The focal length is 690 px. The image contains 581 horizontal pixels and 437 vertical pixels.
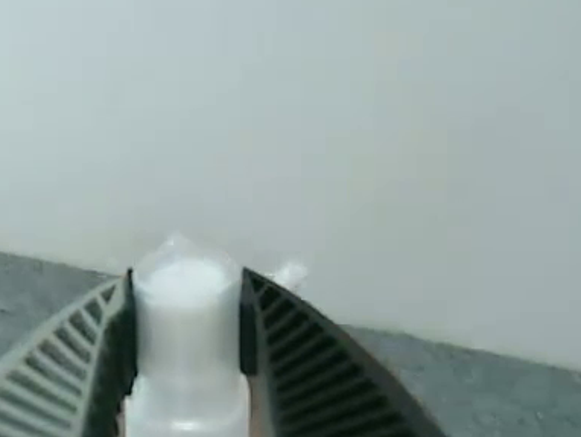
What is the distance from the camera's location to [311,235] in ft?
1.83

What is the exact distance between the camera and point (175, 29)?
1.483 ft

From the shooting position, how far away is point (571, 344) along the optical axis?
644mm

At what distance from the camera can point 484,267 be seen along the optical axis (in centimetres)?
58.1

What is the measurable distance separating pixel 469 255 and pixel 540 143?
106 millimetres

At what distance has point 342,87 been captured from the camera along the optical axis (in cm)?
48.1

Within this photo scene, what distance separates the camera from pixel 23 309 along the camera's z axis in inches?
17.50

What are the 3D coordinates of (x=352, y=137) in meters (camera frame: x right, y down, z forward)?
(0.045, -0.059, 0.505)

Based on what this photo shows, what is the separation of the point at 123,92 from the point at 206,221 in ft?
0.41

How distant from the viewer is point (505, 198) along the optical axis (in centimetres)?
54.4

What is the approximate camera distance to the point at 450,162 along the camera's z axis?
521 mm

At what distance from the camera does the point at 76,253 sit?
0.55 metres

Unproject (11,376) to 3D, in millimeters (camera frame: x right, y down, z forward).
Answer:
(-39, 22, 95)

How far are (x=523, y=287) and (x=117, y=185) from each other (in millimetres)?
345

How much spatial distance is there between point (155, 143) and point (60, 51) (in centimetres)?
9.5

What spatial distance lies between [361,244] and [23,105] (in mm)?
282

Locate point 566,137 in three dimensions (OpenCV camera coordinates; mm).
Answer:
(200, -59, 521)

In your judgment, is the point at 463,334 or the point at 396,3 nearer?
the point at 396,3

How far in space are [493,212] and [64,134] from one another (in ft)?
1.09
